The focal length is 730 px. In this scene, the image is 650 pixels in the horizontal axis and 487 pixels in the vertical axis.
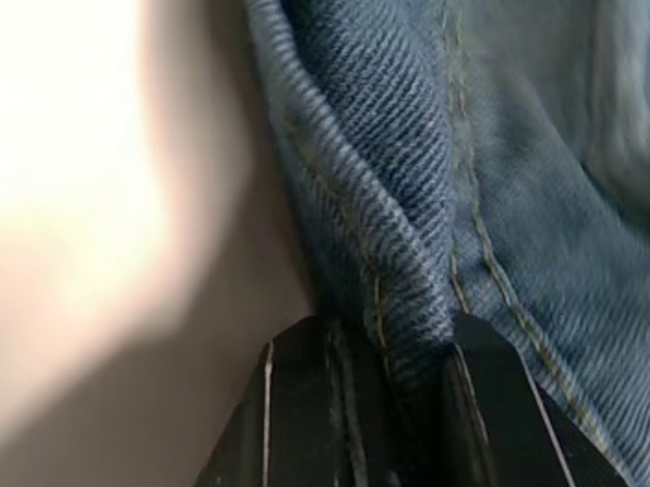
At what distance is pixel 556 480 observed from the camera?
62mm

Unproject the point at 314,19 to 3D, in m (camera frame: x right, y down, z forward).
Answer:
(-0.001, -0.026, 0.086)

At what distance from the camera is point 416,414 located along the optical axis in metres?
0.075

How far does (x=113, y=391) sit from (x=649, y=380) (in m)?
0.079

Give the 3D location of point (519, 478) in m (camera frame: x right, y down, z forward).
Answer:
(0.016, 0.020, 0.060)

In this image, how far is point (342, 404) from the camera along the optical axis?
7.0cm

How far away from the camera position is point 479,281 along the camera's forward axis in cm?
10.0

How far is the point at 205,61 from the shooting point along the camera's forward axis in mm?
89

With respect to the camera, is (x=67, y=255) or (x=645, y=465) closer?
(x=67, y=255)

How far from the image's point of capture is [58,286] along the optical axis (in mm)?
77

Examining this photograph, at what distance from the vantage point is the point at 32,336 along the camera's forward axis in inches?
2.95

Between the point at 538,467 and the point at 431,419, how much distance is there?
1.4 cm

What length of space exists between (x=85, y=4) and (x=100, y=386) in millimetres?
42

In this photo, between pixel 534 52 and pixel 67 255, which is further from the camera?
pixel 534 52

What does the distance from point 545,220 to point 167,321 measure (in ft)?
0.196

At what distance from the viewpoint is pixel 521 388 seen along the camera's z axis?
0.231 feet

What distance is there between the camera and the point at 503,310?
0.329 feet

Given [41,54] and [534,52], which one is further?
[534,52]

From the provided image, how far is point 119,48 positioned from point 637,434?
9.0 cm

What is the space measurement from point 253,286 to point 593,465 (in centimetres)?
4.4

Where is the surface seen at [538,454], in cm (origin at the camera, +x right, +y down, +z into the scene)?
(1.9, 1.9, 6.3)
